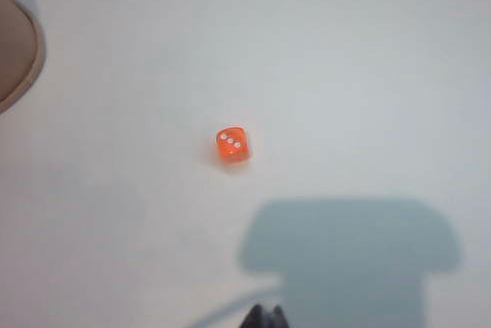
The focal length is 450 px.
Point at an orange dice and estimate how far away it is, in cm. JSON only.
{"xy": [230, 139], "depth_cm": 18.9}
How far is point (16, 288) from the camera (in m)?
0.179
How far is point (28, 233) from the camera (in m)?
0.186
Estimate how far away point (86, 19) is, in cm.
22.3
